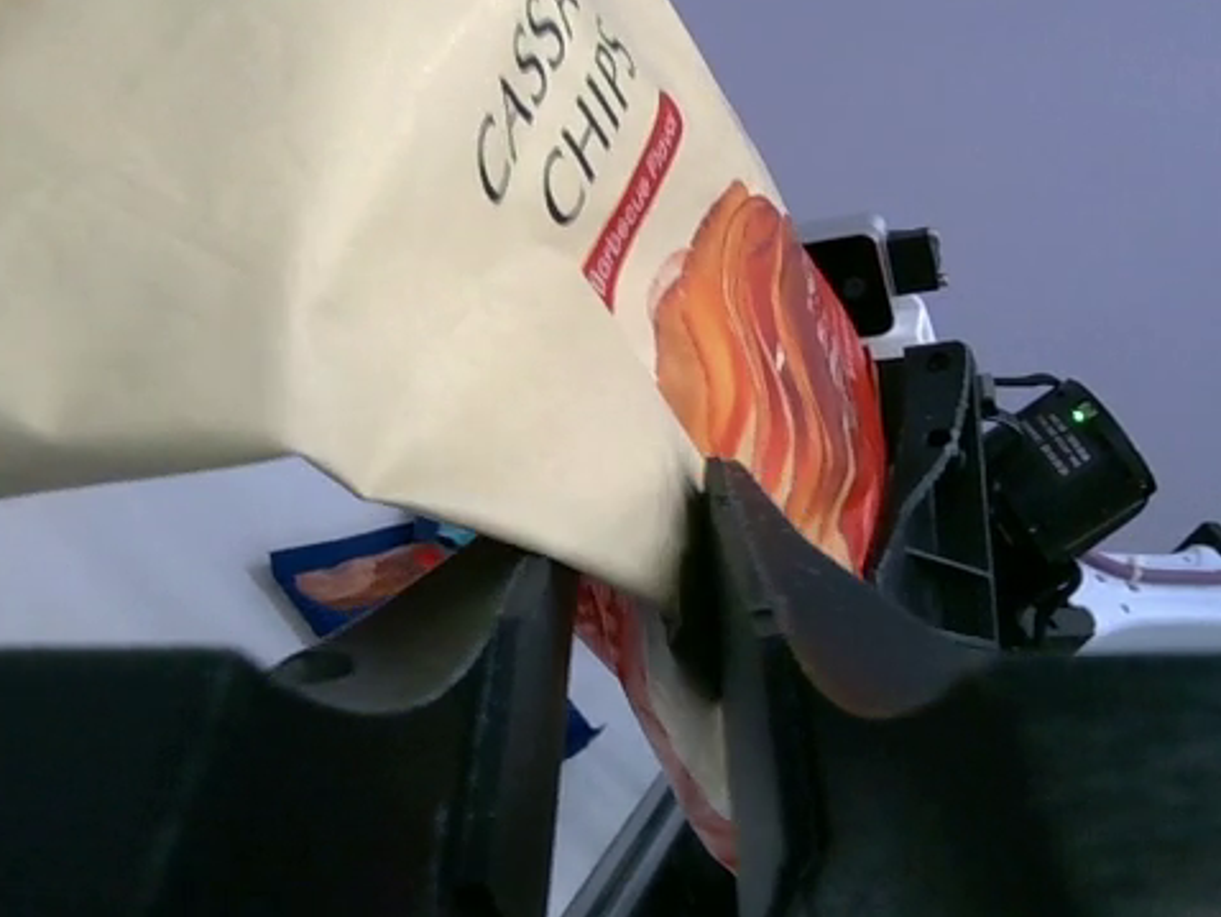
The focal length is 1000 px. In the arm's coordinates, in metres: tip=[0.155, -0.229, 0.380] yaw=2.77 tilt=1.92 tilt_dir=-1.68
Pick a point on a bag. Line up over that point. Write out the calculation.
Bag: pixel (287, 121)
Spot straight below the gripper: (650, 488)
Offset right in the picture ~ -0.062 m
Offset up in the picture ~ -0.036 m (measured parallel to the ground, though from here the point appears above the landing spot)
Picture right, in the arm's axes = (cos(yaw), sin(yaw)) = (cos(2.77), sin(2.77)) = (-0.932, 0.363)
Picture up, in the arm's axes = (-sin(yaw), cos(yaw)) = (-0.363, -0.932)
Move = offset right * picture right + offset up * picture up = -0.062 * (-0.932, 0.363) + (-0.036) * (-0.363, -0.932) = (0.071, 0.011) m
Goal = tip + move = (0.155, -0.229) + (0.071, 0.011) = (0.226, -0.218) m
Distance to move = sqrt(0.071**2 + 0.011**2) = 0.072 m
Already lined up (within 0.02 m)? 0.072 >= 0.02, so no
